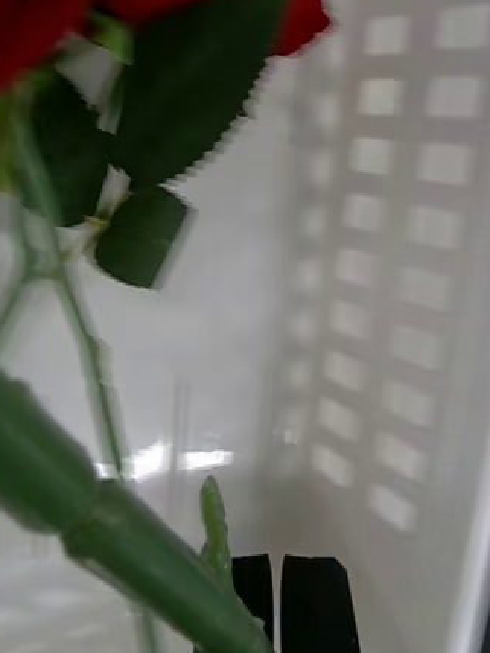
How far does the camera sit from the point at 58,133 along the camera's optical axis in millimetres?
164

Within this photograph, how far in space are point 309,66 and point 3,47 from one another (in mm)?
157

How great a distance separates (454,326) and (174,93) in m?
0.14

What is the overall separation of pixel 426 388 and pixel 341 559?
4.10 inches

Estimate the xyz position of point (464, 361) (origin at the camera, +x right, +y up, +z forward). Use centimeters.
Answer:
(8.6, -1.4, 23.4)

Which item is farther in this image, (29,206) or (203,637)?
(29,206)

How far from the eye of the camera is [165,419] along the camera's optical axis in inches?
10.76

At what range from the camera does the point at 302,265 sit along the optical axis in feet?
0.94

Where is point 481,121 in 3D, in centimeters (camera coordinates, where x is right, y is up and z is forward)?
(8.8, 7.6, 21.2)

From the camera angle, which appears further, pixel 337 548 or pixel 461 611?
pixel 337 548

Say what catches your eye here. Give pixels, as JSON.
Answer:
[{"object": "thick green stem", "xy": [92, 504]}]

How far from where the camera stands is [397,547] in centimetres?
27.5

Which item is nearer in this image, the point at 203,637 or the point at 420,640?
the point at 203,637

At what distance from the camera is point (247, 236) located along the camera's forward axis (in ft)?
0.88

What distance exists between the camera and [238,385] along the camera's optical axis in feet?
0.94

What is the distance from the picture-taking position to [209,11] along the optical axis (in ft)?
0.49

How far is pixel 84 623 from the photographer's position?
10.79 inches
